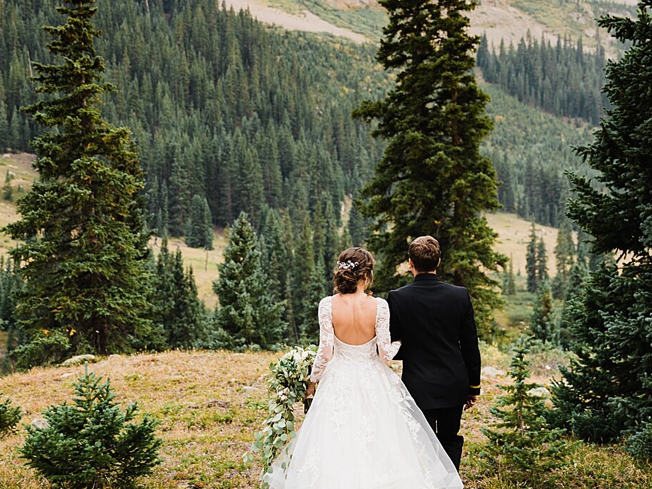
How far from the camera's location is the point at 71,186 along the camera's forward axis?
27.2 metres

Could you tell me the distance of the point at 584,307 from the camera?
11.9 metres

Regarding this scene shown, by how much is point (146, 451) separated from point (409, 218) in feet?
54.3

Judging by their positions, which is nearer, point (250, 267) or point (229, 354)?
point (229, 354)

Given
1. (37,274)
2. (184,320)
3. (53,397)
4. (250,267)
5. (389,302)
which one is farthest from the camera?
(184,320)

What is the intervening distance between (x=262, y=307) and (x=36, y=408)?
37.8 m

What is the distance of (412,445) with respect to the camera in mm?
7623

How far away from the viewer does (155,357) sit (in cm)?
2486

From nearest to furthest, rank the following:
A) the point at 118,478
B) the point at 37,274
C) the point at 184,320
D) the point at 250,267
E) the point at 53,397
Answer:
the point at 118,478 → the point at 53,397 → the point at 37,274 → the point at 250,267 → the point at 184,320

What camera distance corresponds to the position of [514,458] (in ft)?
33.2

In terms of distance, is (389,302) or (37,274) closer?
(389,302)

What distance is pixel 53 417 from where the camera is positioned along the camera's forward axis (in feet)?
31.7

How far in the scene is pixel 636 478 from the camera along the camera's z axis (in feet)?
32.3

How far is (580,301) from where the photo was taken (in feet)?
42.5

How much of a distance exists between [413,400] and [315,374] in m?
1.13

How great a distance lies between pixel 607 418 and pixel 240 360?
47.9 feet

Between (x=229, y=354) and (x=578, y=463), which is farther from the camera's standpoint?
(x=229, y=354)

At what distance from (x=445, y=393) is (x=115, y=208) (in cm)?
2255

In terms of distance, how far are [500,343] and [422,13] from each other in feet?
45.7

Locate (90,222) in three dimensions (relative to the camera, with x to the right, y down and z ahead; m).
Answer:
(-8.41, -0.87, 27.79)

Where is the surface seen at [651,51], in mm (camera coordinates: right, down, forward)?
(4894, -2904, 10179)

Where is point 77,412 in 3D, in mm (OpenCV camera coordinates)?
(-3023, 2055, 9665)

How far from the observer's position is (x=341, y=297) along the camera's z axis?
802 cm
